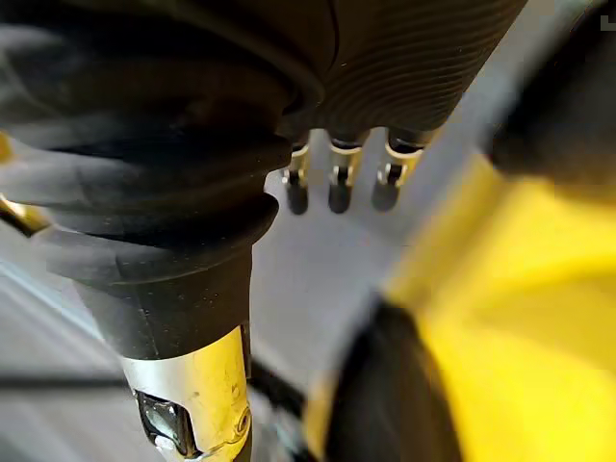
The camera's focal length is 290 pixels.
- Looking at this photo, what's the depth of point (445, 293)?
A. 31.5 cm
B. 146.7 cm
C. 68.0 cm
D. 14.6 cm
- D
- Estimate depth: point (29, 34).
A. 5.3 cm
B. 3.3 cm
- B
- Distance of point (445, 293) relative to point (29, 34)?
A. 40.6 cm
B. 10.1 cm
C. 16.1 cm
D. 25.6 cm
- C
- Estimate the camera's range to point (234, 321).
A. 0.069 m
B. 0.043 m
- A
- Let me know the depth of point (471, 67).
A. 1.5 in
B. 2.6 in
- B
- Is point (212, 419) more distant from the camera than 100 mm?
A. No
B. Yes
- A
